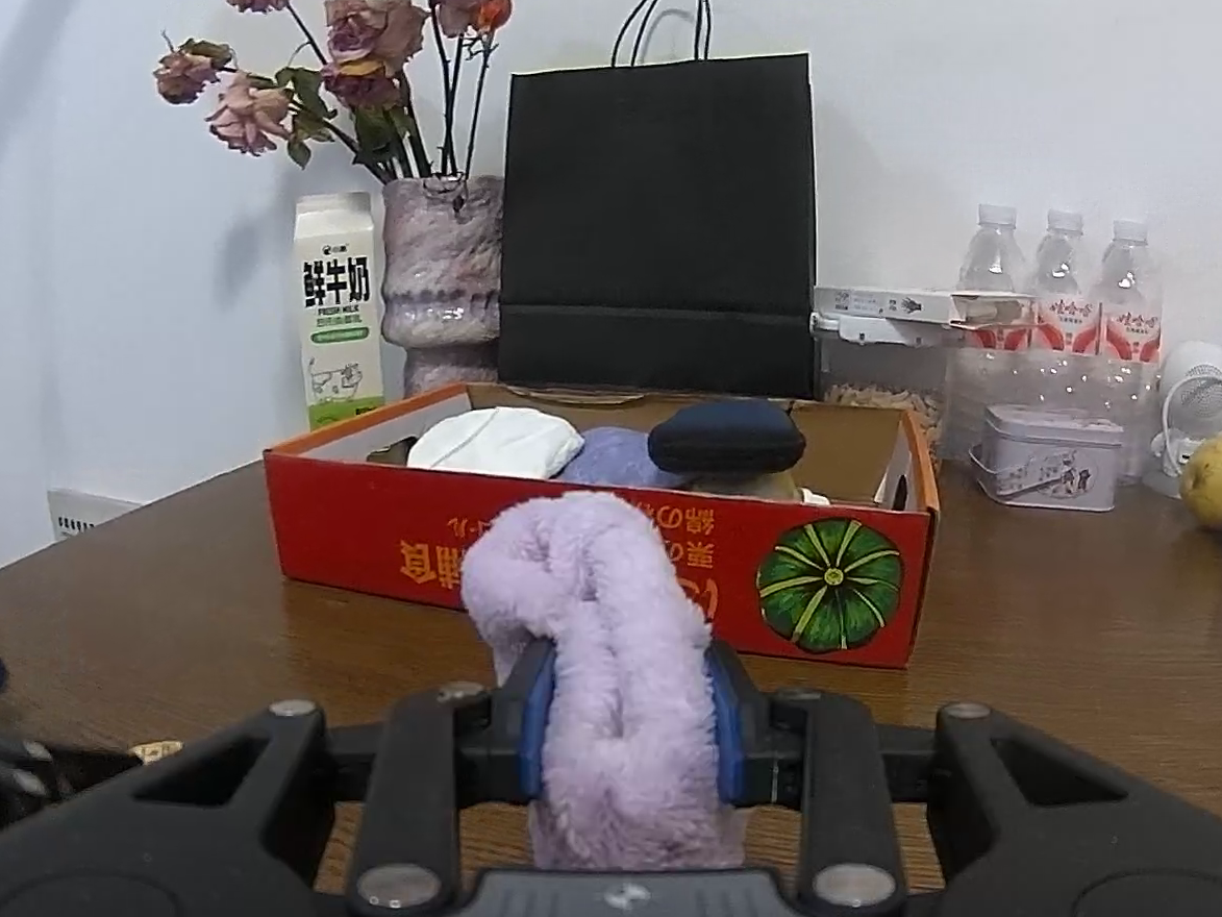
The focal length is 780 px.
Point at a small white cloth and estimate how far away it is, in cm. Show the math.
Position in the image: (502, 441)
Opposite edges: (423, 435), (581, 447)
Size in pixels = √((581 - 423)² + (447 - 435)²) = 158 px
Actual size ≈ 9.4 cm
Distance from the camera = focal length · actual size / size in pixels = 780 · 9.4 / 158 = 46.4 cm
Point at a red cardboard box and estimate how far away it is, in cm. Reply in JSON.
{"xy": [786, 577], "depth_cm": 31.0}
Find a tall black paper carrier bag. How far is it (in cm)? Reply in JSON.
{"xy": [658, 192], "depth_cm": 57.3}
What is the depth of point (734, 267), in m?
0.567
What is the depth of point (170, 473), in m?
0.971
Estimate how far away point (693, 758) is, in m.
0.105
